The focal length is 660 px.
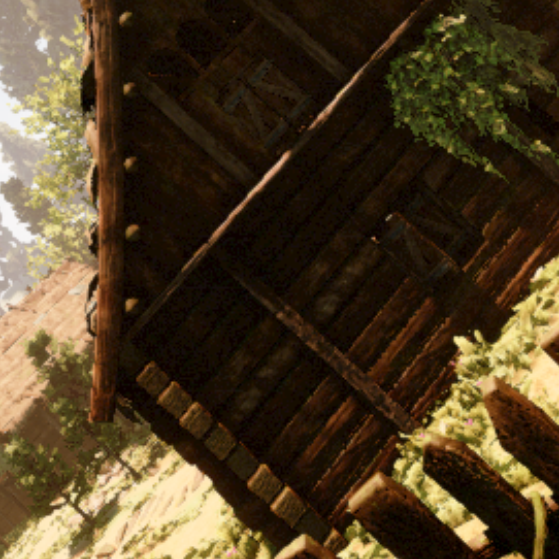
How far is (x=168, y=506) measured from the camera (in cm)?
1644

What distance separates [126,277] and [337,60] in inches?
169

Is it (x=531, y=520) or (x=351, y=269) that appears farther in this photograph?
(x=351, y=269)

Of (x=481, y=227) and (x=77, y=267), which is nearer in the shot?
(x=481, y=227)

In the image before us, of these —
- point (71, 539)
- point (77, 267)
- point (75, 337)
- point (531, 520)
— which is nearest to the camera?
point (531, 520)

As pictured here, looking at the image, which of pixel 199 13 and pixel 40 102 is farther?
pixel 40 102

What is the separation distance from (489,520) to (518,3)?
842 cm

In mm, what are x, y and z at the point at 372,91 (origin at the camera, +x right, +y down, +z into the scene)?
(1269, -2673, 9191)

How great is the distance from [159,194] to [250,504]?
4.10 meters

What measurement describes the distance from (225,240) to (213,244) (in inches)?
9.8

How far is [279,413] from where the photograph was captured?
8.81 meters

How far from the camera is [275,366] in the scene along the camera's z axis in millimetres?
8818

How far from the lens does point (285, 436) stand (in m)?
8.82

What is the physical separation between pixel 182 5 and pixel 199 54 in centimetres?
453

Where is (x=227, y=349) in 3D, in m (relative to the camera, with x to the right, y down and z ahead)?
(-0.71, 0.84, 8.70)

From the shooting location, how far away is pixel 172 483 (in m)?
17.4

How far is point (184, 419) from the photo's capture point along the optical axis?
828 cm

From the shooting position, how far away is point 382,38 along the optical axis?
378 inches

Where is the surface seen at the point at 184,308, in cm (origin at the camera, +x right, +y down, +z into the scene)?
(-126, 32, 860)

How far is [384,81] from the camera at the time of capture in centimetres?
923

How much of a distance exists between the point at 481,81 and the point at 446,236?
2260 mm

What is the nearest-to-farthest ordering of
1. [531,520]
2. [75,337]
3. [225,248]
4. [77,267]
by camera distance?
1. [531,520]
2. [225,248]
3. [75,337]
4. [77,267]

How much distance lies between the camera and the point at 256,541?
10.9 m
